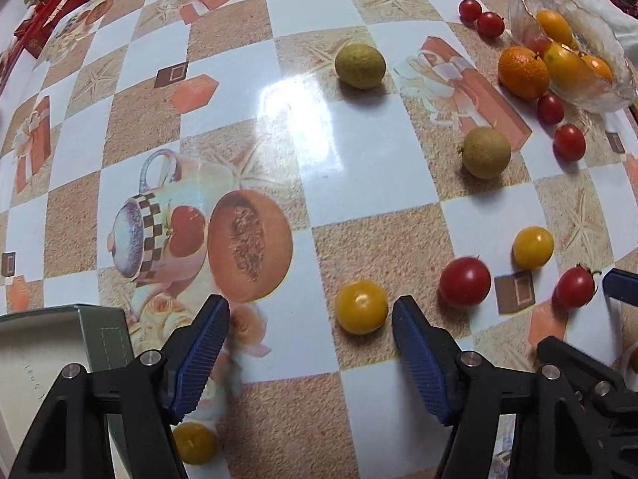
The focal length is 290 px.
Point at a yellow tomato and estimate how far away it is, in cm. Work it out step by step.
Position in the image: (360, 302)
Endpoints: (336, 316), (386, 299)
Size in pixels = √((386 − 336)² + (316 − 299)²) = 53 px
Real size ≈ 2.1 cm
Depth = focal length × real size / size in pixels = 290 × 2.1 / 53 = 11.5 cm
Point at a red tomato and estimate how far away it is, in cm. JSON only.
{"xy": [466, 278], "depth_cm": 10.4}
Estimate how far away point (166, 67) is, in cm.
17.3
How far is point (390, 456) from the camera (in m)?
0.10
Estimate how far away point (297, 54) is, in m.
0.16
